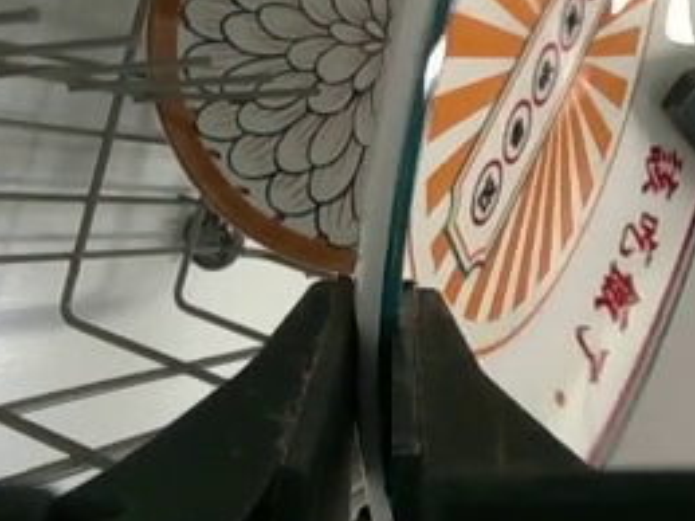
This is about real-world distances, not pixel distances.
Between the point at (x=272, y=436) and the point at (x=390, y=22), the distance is 39 cm.
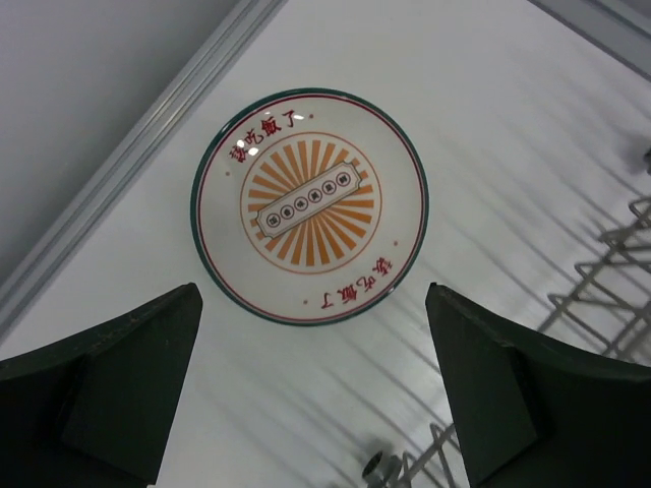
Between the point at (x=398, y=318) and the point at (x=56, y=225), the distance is 37 cm.
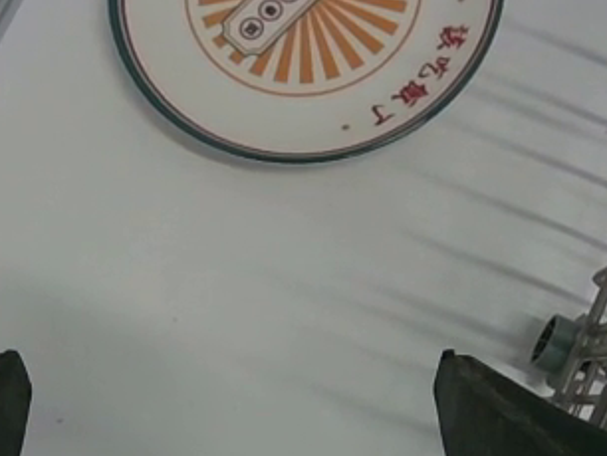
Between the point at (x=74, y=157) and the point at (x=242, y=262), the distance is 11 cm.
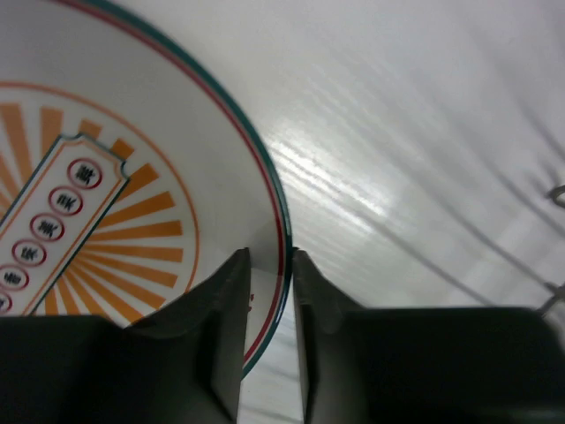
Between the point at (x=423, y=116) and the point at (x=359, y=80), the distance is 4 cm.
